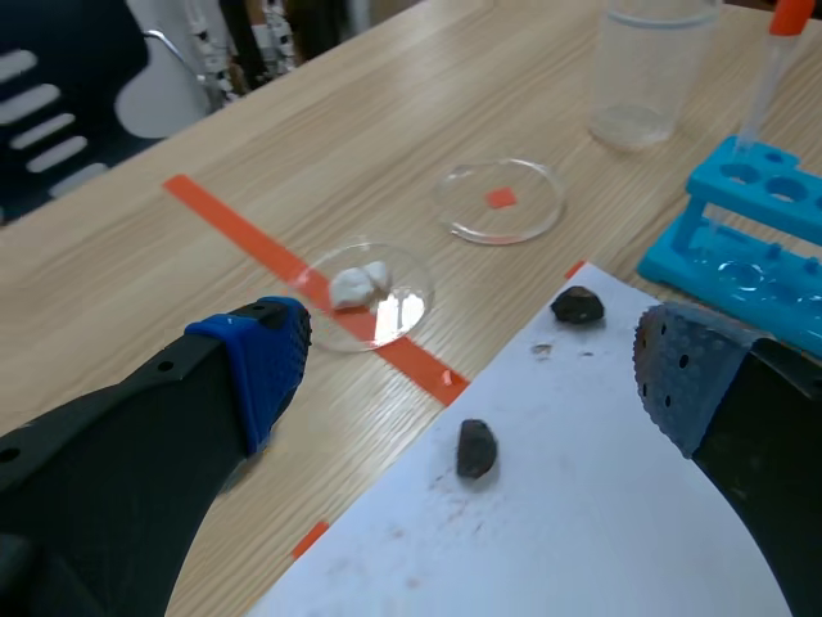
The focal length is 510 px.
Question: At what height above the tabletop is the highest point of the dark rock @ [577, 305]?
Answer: Its top is 2.2 cm up.

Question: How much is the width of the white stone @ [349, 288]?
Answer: About 2.8 cm across.

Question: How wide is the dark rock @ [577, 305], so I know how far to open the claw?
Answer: Approximately 2.2 cm.

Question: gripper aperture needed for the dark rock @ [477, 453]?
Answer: Somewhere near 1.8 cm.

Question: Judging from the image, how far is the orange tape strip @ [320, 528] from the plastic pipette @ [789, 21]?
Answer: Around 29.8 cm, point to point.

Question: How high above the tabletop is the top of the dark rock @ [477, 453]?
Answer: It reaches 1.8 cm.

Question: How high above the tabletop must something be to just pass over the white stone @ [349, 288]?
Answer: Its top is 1.5 cm up.

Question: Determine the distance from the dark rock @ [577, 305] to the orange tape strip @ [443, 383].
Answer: Somewhere around 8.6 cm.

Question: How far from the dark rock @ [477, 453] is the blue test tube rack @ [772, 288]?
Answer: Somewhere around 19.2 cm.

